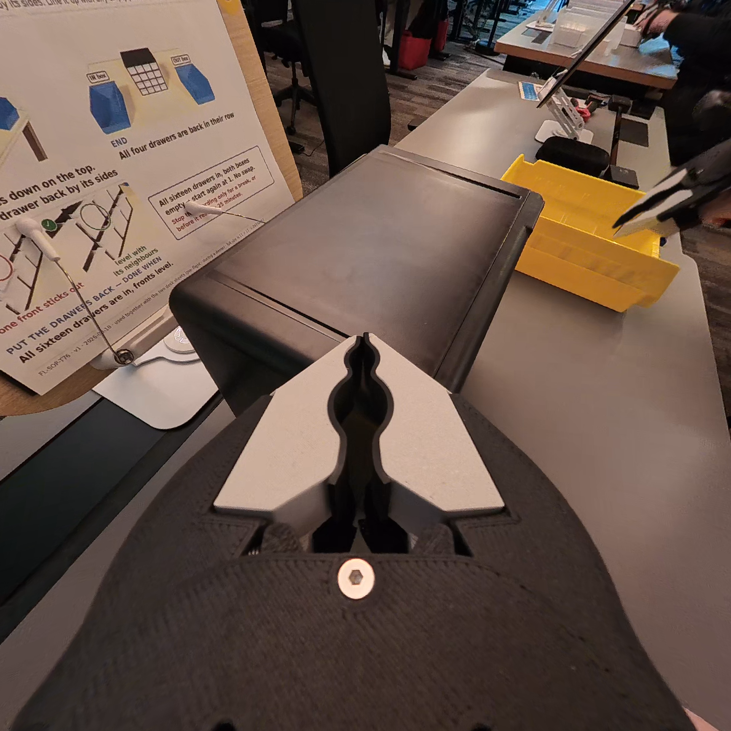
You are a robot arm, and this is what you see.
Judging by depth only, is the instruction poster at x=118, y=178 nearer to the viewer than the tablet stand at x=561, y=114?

Yes

